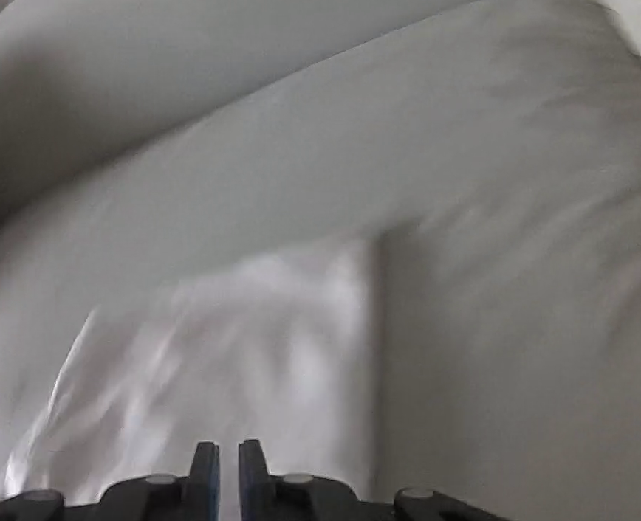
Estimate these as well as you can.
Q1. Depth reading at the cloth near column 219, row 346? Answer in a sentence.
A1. I'd estimate 249mm.

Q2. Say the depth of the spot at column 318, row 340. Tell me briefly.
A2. Depth: 221mm.

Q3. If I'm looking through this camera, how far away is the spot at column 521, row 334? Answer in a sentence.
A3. I'd say 177mm.

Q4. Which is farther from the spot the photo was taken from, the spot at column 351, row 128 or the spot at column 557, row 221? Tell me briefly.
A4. The spot at column 351, row 128.

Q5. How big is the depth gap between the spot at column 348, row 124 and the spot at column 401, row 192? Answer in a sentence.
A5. The spot at column 348, row 124 is 80mm farther back.

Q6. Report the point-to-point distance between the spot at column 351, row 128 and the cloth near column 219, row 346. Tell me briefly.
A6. Just about 178mm.

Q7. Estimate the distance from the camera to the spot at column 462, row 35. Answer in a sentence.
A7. The depth is 376mm.

